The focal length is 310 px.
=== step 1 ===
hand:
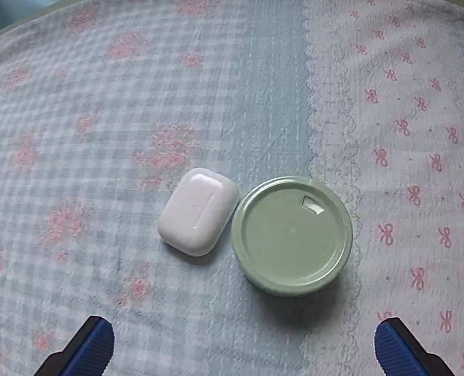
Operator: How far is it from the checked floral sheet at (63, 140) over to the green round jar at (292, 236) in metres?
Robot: 0.23
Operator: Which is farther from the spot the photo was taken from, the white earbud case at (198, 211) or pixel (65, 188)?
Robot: pixel (65, 188)
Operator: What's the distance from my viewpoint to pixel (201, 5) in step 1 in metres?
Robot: 0.32
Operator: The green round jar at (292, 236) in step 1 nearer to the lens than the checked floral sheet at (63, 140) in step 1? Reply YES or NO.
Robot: YES.
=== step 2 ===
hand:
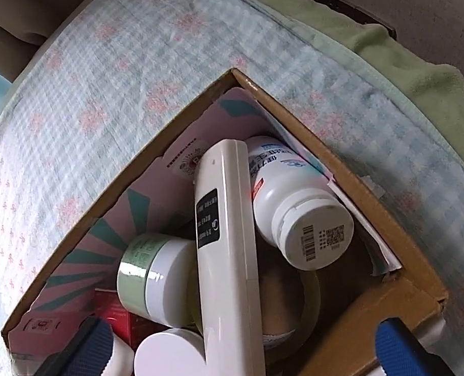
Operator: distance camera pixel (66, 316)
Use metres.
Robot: 0.25
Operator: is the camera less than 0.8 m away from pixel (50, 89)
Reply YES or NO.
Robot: YES.
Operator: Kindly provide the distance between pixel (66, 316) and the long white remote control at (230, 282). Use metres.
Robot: 0.20
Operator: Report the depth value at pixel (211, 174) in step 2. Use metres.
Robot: 0.18
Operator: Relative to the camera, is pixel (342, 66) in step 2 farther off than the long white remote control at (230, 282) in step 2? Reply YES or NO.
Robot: YES.
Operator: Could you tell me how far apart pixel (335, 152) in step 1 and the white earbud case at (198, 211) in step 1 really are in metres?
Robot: 0.11
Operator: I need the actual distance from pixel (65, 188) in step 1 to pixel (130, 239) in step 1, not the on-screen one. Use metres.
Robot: 0.08
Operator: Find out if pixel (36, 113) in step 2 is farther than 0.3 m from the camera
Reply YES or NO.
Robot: YES.
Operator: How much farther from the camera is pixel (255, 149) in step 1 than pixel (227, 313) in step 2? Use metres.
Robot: 0.08
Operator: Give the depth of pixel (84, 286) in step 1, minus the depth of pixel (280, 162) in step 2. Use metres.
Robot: 0.04
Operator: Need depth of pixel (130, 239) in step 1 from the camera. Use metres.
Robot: 0.22
